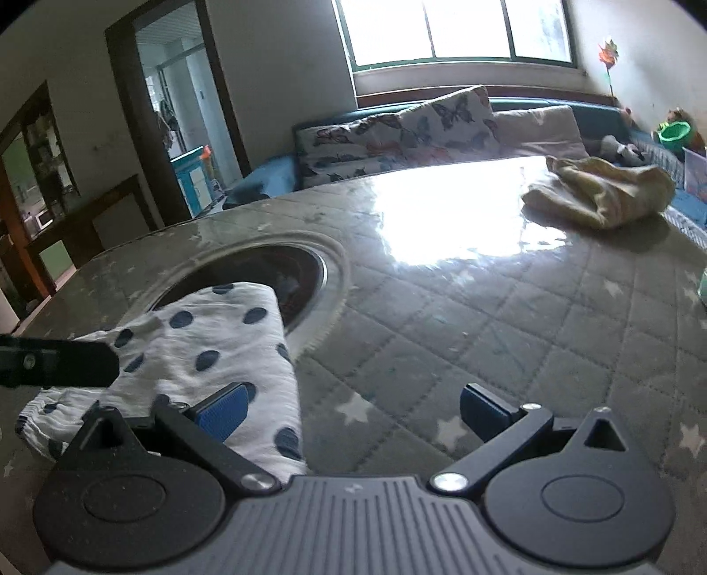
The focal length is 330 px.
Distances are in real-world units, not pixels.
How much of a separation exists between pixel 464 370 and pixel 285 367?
121 millimetres

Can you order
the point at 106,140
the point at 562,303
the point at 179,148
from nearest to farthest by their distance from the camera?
1. the point at 562,303
2. the point at 106,140
3. the point at 179,148

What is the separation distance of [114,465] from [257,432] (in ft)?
0.382

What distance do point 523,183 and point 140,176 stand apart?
106.00 inches

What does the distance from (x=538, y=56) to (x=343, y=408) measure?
3395 mm

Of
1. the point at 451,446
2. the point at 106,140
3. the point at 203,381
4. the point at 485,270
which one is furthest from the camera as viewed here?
the point at 106,140

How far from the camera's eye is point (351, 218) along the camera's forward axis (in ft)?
1.496

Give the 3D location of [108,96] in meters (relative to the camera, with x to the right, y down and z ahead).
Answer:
(-1.910, -1.639, 1.620)

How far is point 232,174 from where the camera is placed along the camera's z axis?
13.862ft

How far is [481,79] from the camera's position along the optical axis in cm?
209.6

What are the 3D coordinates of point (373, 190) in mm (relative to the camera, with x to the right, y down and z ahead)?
(34, -198, 539)

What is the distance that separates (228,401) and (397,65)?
289.3cm

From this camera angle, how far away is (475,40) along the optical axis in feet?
6.581

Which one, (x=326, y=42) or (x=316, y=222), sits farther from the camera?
(x=326, y=42)

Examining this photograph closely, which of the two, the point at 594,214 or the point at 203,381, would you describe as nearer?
the point at 203,381

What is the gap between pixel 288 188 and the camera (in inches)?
62.43

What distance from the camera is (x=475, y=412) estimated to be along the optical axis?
122mm

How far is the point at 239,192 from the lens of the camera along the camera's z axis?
1366 millimetres

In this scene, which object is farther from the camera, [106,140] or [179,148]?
[179,148]

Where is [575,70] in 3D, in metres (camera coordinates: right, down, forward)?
(2.048, -2.169, 1.898)

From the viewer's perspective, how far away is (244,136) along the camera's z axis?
6.360 ft

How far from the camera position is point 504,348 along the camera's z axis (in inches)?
8.48

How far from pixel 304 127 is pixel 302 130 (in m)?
0.129
